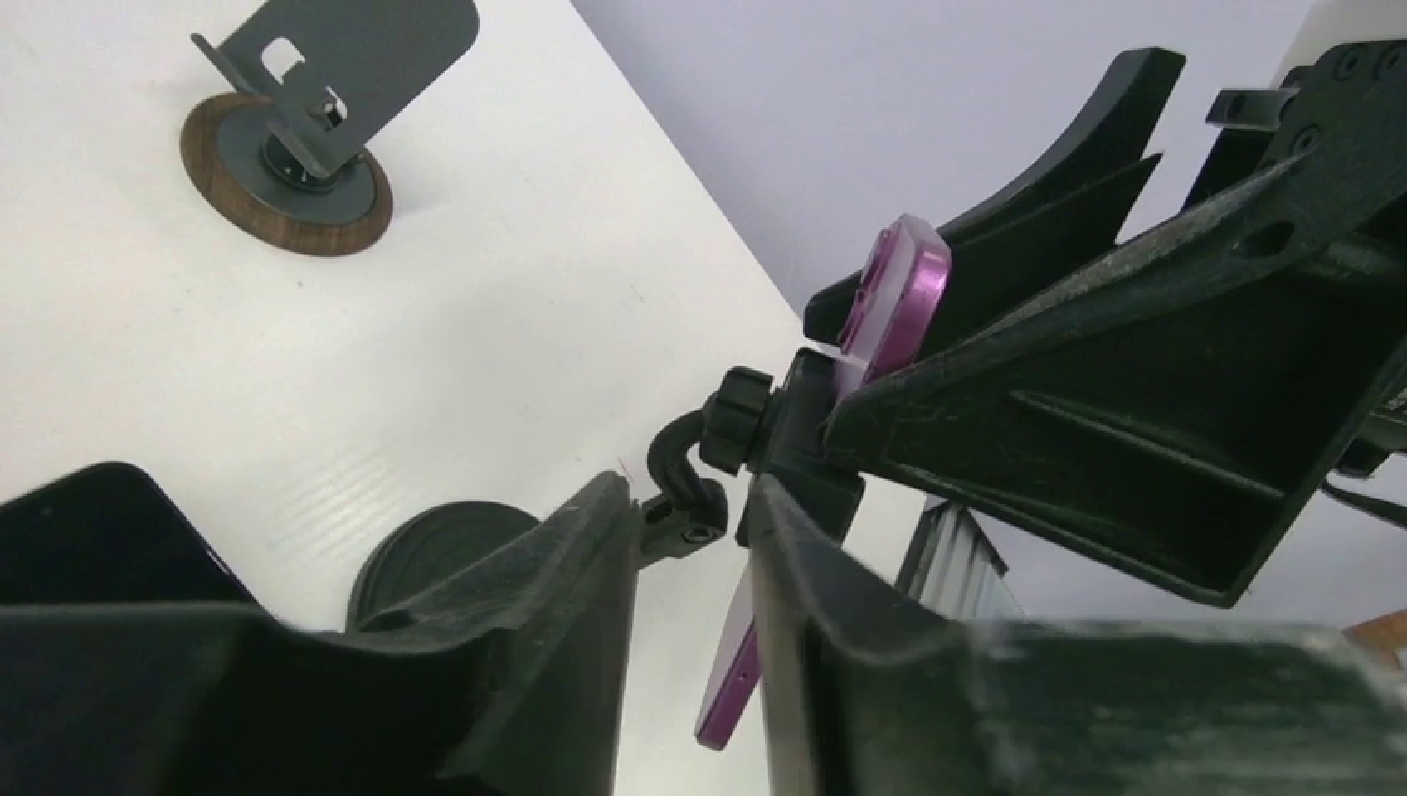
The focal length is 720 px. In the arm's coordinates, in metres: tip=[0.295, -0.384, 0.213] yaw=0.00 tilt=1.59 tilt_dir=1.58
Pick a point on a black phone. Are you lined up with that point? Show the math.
Black phone: at (100, 539)
Where the gripper would land if lowered vertically: (336, 710)
Offset right in the image ≈ -0.092 m
Offset up in the image ≈ 0.032 m
Image right, in the arm's axes = (cos(yaw), sin(yaw)) = (cos(0.00), sin(0.00)) = (1.000, 0.000)
Image up, in the arm's axes = (-sin(yaw), cos(yaw)) = (0.000, 1.000)
Move = offset right × image right + offset up × image up = -0.092 × (1.000, 0.000) + 0.032 × (0.000, 1.000) = (-0.092, 0.032) m
New position = tip + move = (0.295, -0.384) + (-0.092, 0.032) = (0.203, -0.352) m
Distance to move = √((-0.092)² + 0.032²) = 0.097 m
Lined up (within 0.02 m)? 0.097 ≥ 0.02, so no
